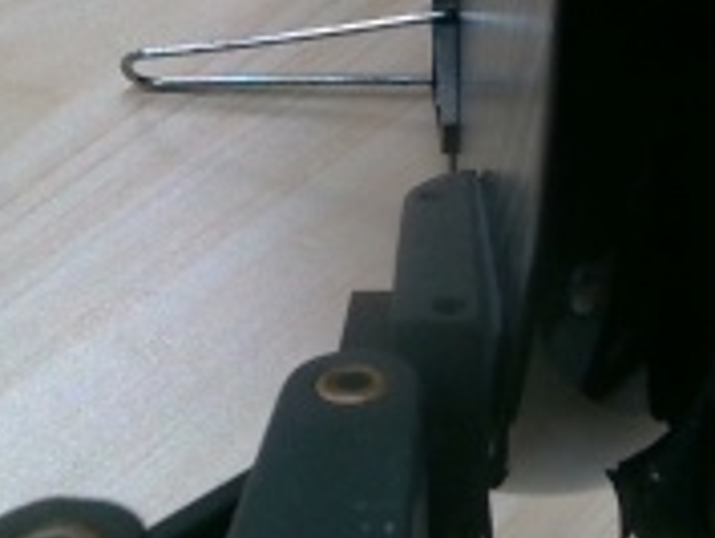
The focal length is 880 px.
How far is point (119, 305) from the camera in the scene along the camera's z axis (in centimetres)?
18.4

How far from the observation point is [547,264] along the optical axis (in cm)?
6.0

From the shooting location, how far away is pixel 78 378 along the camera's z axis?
0.586ft

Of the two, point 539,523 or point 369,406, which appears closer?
point 369,406

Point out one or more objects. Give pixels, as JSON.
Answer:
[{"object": "wire stand", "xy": [284, 58]}]

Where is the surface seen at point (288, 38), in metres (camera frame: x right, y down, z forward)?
(-0.016, -0.056, 0.211)

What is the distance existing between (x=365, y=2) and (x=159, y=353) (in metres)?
0.10

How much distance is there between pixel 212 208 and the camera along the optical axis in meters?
0.19

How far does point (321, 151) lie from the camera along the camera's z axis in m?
0.20

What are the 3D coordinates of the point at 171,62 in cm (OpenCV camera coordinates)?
(-4.3, -4.8, 20.5)

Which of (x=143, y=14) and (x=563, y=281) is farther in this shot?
(x=143, y=14)

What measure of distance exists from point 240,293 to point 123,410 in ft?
0.10

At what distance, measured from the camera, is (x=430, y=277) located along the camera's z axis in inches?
3.35

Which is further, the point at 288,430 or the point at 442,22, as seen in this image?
the point at 442,22

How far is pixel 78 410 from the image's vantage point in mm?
177

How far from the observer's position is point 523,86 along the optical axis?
0.209 feet

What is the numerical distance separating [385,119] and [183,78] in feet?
0.16

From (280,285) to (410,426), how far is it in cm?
12.4
